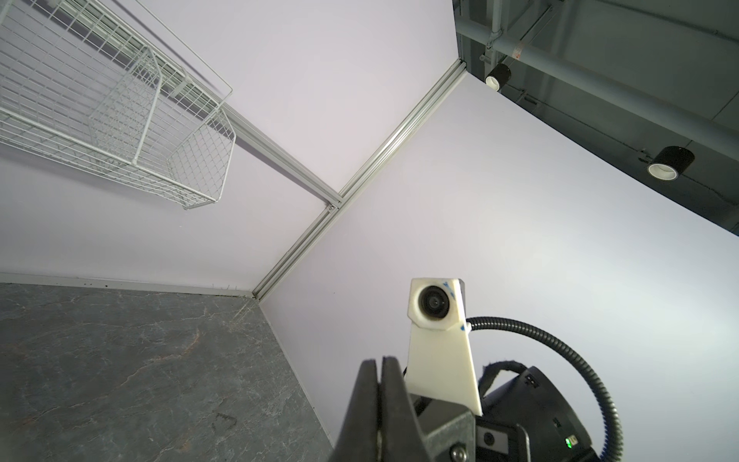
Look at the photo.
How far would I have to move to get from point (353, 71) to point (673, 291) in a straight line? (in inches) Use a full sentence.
distance from point (353, 71) to point (673, 291) is roughly 31.4 inches

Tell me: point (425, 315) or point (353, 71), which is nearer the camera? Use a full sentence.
From the camera's viewpoint, the closer of point (425, 315) and point (353, 71) is point (425, 315).

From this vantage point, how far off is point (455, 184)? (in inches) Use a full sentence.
The depth of point (455, 184) is 28.9 inches.

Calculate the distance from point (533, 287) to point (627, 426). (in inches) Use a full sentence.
From point (533, 287) to point (627, 426) it is 11.0 inches.

